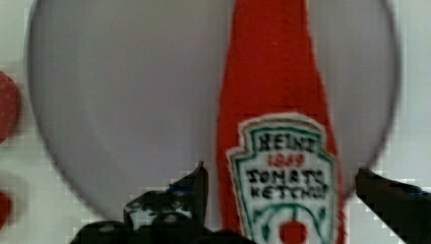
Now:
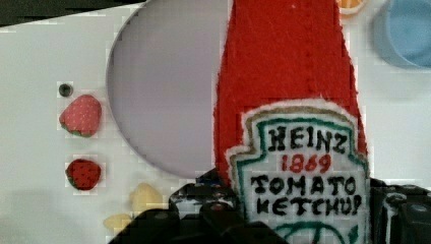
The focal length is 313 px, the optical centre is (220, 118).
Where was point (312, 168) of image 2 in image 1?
moved
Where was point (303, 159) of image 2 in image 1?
moved
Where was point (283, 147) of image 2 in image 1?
moved
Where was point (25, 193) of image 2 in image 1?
out of view
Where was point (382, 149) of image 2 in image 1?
out of view
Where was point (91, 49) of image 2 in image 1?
out of view
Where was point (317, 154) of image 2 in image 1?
moved
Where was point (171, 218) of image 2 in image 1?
on the gripper
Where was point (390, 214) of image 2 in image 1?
on the gripper
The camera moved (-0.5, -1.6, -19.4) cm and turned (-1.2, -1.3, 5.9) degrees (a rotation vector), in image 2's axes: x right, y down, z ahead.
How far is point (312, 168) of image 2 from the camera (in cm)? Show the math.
Match in image 1: it moved, so can't triangulate
Estimated depth ≈ 13.1 cm
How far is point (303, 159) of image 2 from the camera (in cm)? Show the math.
Match in image 1: it moved, so can't triangulate
Estimated depth ≈ 13.1 cm
